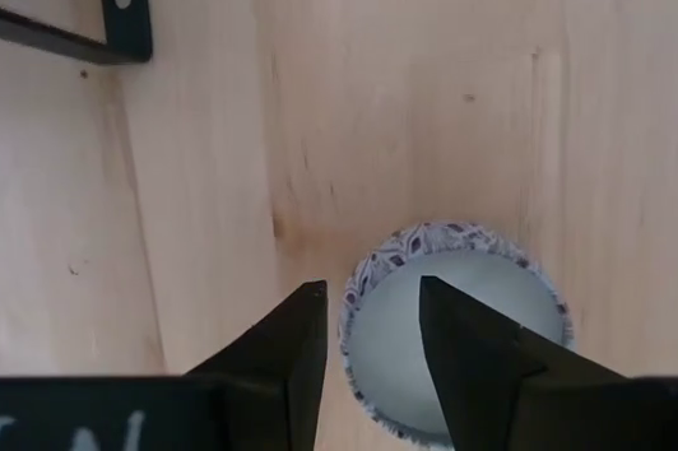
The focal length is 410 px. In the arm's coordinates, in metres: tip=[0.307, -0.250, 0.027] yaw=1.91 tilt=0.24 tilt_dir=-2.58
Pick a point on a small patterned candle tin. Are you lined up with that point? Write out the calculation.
Small patterned candle tin: at (389, 334)
Where the gripper would land: (376, 297)
Gap right in the picture: about 0.004 m
Gap up in the picture: about -0.012 m
Picture right, in the arm's axes = (cos(yaw), sin(yaw)) = (cos(1.91), sin(1.91)) = (-0.333, 0.943)
Picture up, in the arm's axes = (-sin(yaw), cos(yaw)) = (-0.943, -0.333)
Move = gap right * picture right + gap up * picture up = 0.004 * (-0.333, 0.943) + (-0.012) * (-0.943, -0.333) = (0.010, 0.008) m
Goal = tip + move = (0.307, -0.250) + (0.010, 0.008) = (0.317, -0.242) m
Length of the move = sqrt(0.010^2 + 0.008^2) = 0.013 m
Lined up (within 0.02 m)? 0.013 < 0.02, so yes
